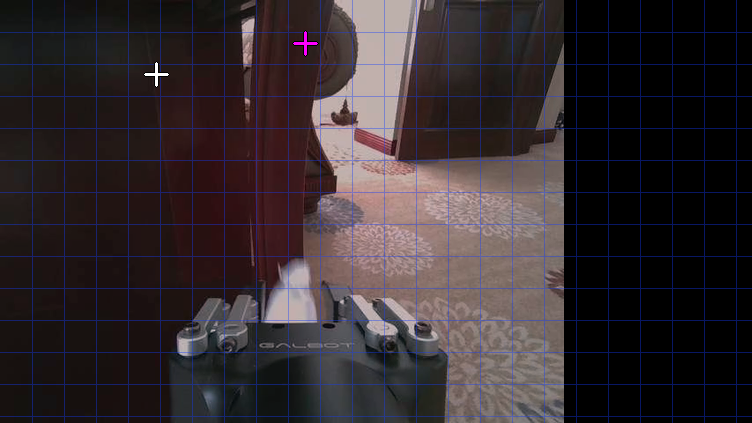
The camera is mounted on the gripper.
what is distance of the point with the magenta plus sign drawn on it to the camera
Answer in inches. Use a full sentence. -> The distance from the camera to the point with the magenta plus sign drawn on it is 13 in.
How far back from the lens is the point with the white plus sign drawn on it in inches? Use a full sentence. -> Looking through the camera, the point with the white plus sign drawn on it is about 26 in away.
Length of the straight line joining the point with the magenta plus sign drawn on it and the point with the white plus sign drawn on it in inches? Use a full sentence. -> In the real scene, the point with the magenta plus sign drawn on it and the point with the white plus sign drawn on it are separated by 17 in, point to point.
